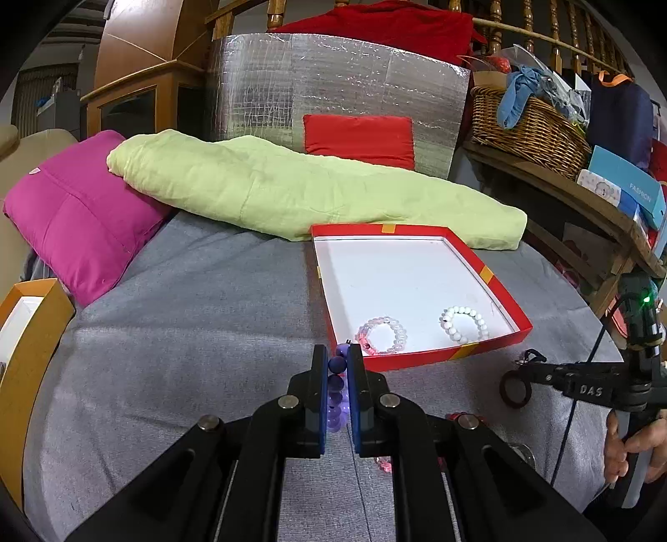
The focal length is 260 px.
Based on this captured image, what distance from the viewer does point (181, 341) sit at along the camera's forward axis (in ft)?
0.767

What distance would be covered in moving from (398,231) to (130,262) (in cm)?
47.4

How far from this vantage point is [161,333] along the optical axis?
235 mm

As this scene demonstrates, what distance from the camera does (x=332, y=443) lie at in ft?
0.578

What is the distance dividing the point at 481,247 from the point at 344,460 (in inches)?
19.78

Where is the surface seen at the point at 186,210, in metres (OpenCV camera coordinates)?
(-0.250, -0.129, 0.369)

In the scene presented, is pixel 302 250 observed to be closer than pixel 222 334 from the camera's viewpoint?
No

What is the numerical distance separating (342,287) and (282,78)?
2.863ft

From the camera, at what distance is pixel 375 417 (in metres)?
0.076

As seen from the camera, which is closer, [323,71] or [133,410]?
[133,410]

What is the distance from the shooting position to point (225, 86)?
0.672 meters

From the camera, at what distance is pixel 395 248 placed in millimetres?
421

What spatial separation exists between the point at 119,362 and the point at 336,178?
0.455m

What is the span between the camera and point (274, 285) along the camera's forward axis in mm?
328

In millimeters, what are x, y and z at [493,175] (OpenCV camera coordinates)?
(746, -518, 939)

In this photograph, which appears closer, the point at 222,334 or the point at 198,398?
the point at 198,398

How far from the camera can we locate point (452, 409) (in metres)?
0.204
